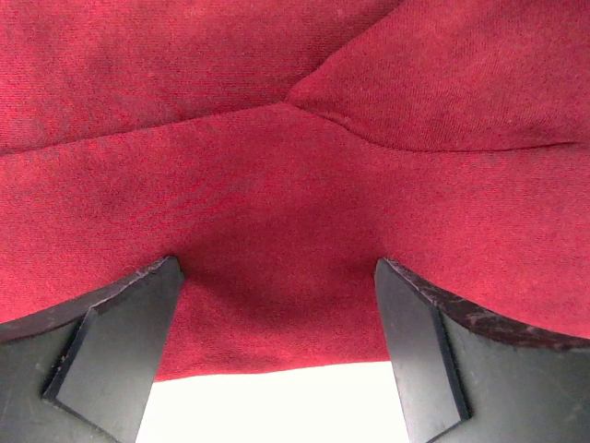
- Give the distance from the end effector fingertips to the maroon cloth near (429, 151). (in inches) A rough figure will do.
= 3
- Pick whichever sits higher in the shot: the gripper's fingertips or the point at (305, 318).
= the gripper's fingertips
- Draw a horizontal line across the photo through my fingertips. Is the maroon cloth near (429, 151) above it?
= yes
